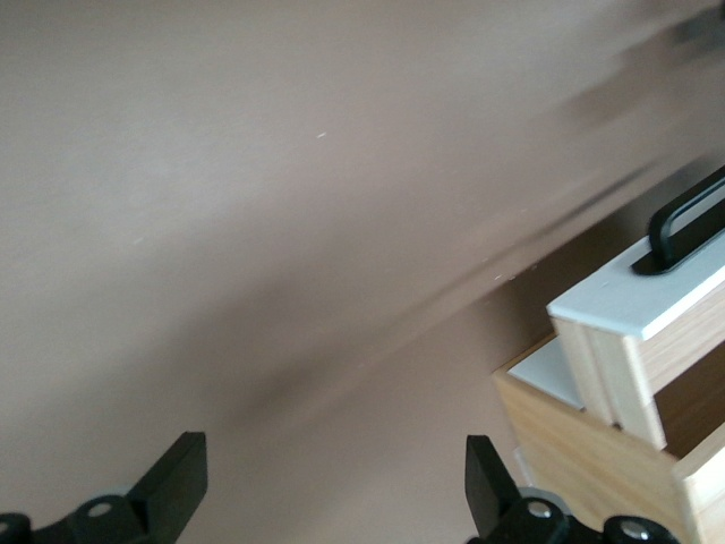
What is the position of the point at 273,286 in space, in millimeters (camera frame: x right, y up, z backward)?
(-77, -8, -366)

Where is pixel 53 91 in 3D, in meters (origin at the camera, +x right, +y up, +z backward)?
(-0.210, 0.125, -0.293)

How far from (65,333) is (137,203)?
10.8 centimetres

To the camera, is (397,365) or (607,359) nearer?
(607,359)

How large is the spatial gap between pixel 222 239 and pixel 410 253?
0.167 meters

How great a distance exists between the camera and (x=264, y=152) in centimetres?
35.0

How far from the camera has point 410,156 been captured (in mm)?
396

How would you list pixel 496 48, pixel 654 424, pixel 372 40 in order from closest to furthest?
pixel 654 424, pixel 372 40, pixel 496 48

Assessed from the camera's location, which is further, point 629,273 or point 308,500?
point 308,500

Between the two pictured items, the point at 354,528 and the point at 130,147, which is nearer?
the point at 130,147

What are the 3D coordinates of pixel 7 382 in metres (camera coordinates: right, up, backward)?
(-0.252, -0.074, -0.307)

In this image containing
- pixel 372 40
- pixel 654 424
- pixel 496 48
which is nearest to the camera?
pixel 654 424

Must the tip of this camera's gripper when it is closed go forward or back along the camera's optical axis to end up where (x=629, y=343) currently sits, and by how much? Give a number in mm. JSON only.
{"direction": "forward", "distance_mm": 122}

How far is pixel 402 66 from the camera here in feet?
1.255

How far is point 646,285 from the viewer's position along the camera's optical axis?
1.006ft

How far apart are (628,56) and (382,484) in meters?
0.519

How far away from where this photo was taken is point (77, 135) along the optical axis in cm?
30.2

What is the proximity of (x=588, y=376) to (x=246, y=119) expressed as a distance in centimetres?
33.2

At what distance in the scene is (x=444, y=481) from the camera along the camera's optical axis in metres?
0.459

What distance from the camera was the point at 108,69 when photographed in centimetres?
30.3

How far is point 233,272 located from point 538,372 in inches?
12.19

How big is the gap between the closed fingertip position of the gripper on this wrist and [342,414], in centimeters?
25.1

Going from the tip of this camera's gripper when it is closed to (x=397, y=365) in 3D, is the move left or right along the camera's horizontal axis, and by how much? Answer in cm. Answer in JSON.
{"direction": "right", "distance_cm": 4.0}

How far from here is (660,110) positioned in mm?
499

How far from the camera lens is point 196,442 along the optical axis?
0.142 metres

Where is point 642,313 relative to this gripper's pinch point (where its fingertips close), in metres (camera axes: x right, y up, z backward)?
(0.191, 0.038, -0.120)

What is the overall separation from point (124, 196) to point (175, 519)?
261 mm
